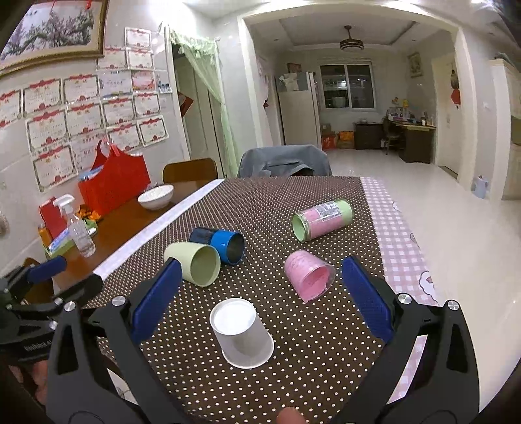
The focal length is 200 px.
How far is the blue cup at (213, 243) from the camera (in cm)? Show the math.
Actual span ≈ 12.0 cm
Edges: (190, 237), (244, 251)
Span in pixels = √((244 − 190)² + (251 − 237)²) = 56 px
Distance = focal length × actual span ÷ span in pixels = 200 × 12.0 ÷ 56 = 42.9 cm
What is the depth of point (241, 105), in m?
2.300
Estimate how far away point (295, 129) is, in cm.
371.7
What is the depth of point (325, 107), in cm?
443.3
